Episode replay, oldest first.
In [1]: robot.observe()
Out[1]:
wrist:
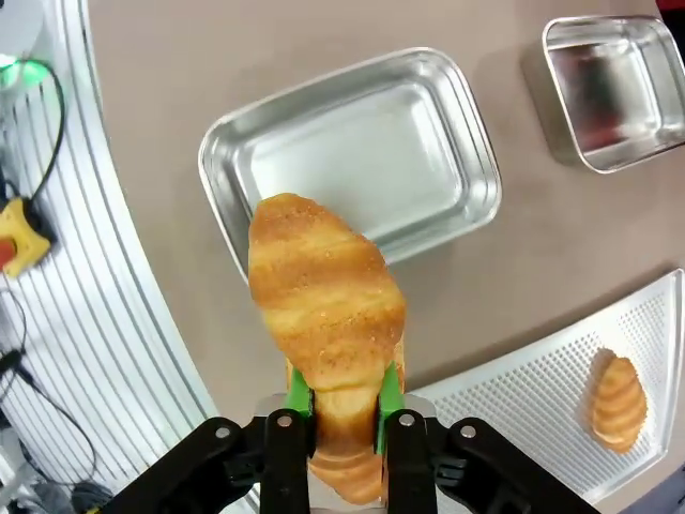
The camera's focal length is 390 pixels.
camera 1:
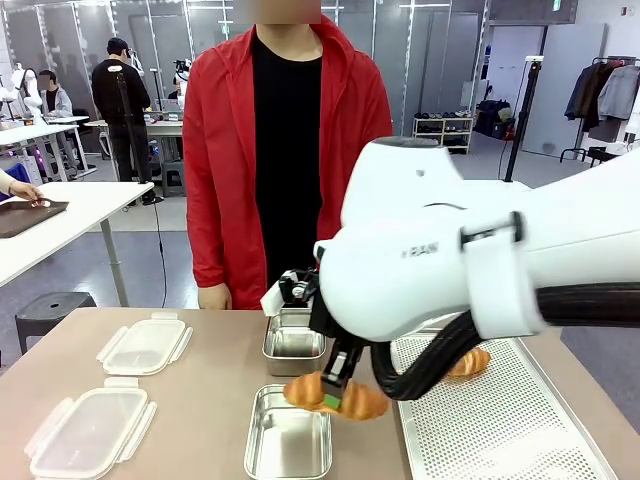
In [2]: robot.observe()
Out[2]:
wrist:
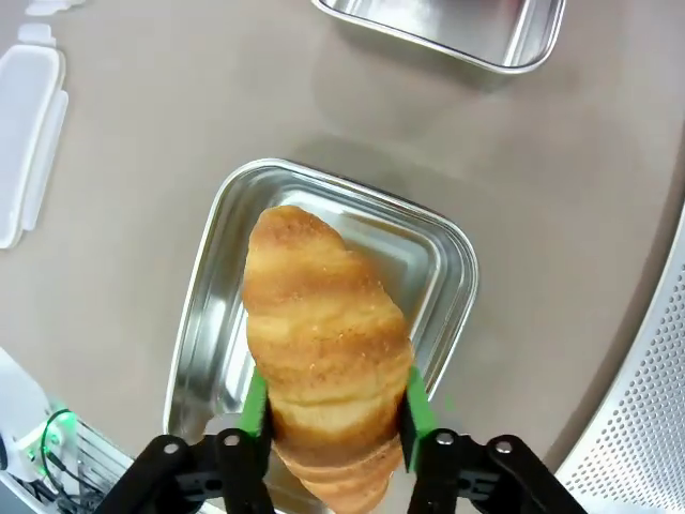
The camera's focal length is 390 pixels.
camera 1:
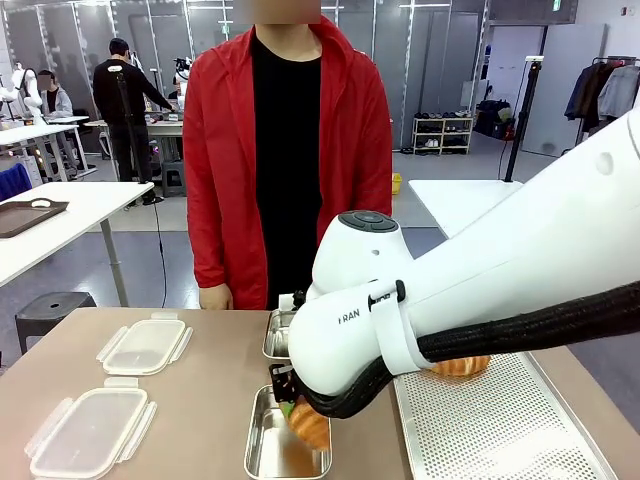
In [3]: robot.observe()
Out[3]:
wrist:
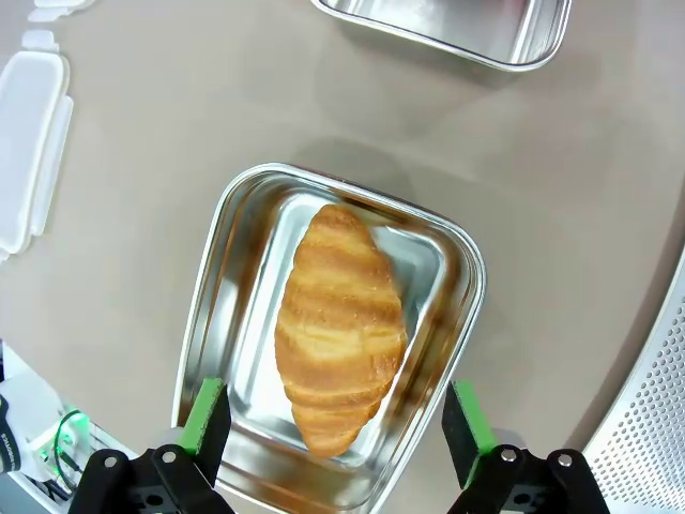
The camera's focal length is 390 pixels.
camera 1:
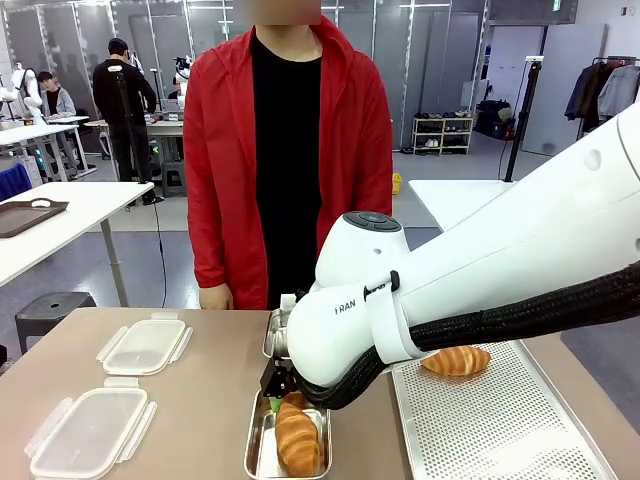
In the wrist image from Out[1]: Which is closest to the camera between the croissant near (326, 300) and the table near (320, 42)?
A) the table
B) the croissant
B

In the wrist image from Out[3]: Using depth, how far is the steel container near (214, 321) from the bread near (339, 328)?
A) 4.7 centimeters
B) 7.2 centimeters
B

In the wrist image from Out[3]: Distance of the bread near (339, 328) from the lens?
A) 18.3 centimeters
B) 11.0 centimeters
A

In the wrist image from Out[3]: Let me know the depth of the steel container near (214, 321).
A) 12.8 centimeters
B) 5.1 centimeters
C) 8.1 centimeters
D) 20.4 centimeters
D

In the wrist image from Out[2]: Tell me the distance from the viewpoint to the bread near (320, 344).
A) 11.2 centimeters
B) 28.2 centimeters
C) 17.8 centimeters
A

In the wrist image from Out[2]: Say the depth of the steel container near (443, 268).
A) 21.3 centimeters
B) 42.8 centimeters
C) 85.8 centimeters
A

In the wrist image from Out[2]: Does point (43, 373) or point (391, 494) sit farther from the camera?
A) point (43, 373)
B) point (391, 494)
A

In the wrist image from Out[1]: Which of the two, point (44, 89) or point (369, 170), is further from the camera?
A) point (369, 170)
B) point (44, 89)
B

